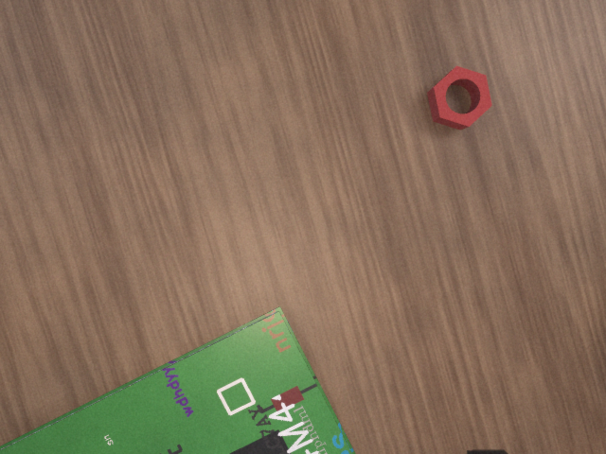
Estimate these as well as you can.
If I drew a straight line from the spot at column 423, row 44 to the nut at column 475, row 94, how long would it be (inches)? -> Approximately 1.4 inches.
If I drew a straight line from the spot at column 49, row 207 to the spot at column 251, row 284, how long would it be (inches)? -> Approximately 4.3 inches.
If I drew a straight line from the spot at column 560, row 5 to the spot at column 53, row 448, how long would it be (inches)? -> Approximately 13.3 inches.
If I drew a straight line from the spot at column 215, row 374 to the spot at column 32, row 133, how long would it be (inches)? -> Approximately 6.0 inches.
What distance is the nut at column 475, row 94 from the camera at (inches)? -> Maybe 9.9 inches.
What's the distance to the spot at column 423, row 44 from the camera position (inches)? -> It's roughly 10.1 inches from the lens.
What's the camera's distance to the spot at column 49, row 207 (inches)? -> The spot at column 49, row 207 sits about 10.3 inches away.
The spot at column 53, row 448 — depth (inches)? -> Estimated at 10.1 inches.
